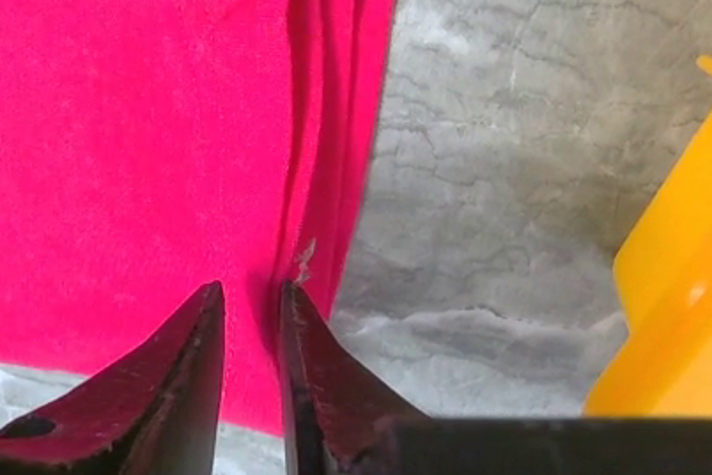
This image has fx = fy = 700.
- With the gripper fixed, is moving the cloth near (41, 54) to the right what it would take to align them?
- yep
- After the gripper moves 100 mm in its pointing direction, are the fingertips beyond the point level with the cloth near (41, 54)?
- yep
